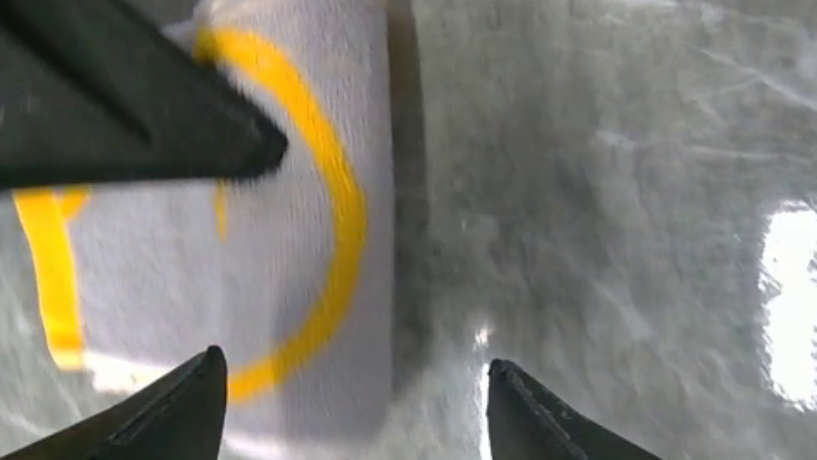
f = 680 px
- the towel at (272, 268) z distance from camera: 18.0 cm
